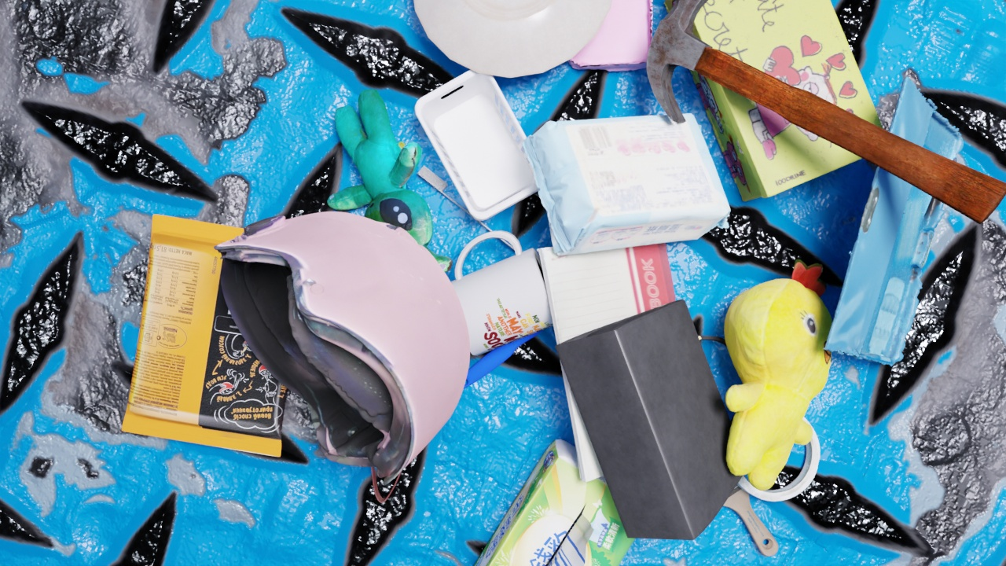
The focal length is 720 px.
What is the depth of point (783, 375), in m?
0.609
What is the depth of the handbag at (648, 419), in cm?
65.3
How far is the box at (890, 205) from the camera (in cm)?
64.1
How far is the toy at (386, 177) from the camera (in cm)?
69.3
